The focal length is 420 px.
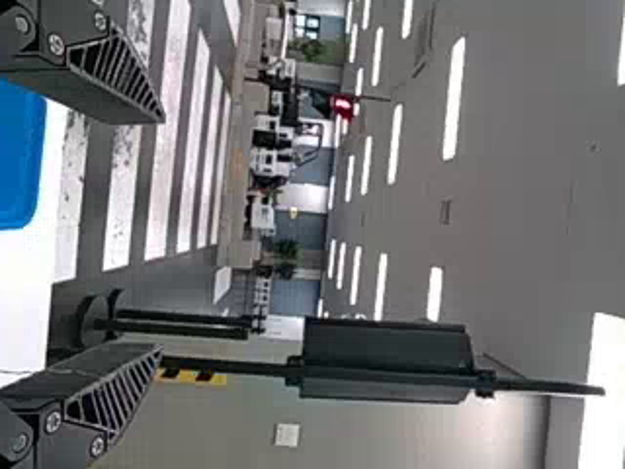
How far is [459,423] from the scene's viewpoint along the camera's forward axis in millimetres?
2365

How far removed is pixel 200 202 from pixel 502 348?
10.858 ft

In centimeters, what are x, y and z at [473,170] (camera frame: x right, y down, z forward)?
(146.2, -57.8, 382.7)

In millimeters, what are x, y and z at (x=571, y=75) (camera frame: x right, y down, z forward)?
(1604, -989, 2591)

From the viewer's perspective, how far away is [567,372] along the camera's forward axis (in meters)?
2.371

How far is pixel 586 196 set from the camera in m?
2.364

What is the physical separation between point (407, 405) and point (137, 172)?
2.202 metres

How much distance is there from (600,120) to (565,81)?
18.75 inches

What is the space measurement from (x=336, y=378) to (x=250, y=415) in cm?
90.4

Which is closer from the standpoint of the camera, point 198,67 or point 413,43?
point 198,67

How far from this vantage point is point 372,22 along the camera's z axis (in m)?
8.294

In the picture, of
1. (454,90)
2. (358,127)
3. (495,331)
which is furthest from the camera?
(358,127)

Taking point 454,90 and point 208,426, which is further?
point 454,90

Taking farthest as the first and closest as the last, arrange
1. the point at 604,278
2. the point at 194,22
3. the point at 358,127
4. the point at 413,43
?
the point at 358,127 > the point at 413,43 > the point at 194,22 > the point at 604,278

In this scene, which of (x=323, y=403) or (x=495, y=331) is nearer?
(x=323, y=403)

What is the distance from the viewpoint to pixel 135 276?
291.6 centimetres

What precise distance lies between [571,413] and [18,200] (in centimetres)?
269.4

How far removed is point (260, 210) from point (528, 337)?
6569mm

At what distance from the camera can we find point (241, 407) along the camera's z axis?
2283mm

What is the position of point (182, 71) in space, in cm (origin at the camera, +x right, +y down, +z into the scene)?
(-111.2, -139.7, 359.6)

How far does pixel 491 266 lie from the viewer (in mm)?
3356

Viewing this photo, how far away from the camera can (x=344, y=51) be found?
963.3cm

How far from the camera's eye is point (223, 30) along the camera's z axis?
5169mm
